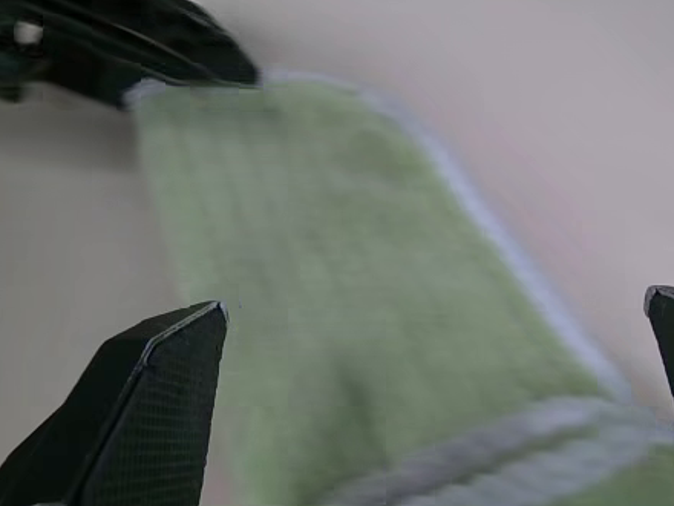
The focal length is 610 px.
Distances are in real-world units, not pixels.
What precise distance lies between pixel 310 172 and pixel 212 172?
35 millimetres

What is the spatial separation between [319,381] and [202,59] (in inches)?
5.00

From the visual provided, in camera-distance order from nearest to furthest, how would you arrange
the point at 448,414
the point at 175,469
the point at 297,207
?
the point at 175,469, the point at 448,414, the point at 297,207

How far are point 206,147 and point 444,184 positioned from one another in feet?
0.297

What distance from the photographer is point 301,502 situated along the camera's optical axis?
137mm

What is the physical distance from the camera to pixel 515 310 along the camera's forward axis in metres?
0.187

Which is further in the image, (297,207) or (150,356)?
(297,207)

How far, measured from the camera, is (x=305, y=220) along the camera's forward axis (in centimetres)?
21.0

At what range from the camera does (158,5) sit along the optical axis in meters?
0.206

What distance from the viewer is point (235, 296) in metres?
0.184

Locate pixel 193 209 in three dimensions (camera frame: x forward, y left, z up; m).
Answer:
(0.209, 0.048, 0.015)

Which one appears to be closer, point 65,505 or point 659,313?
point 65,505

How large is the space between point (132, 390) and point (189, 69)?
0.570ft

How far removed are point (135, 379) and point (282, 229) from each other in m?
0.138

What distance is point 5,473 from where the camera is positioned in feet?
0.199

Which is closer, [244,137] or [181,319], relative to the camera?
[181,319]

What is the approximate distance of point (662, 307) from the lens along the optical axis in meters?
0.096

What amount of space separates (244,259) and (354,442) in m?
0.073

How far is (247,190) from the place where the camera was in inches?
8.55

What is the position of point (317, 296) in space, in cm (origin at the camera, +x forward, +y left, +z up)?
(18.6, 0.6, -1.3)

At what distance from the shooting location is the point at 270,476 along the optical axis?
0.142m

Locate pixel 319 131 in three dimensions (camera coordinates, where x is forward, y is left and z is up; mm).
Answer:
(246, 7, 49)

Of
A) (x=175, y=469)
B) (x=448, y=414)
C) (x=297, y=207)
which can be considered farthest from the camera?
(x=297, y=207)
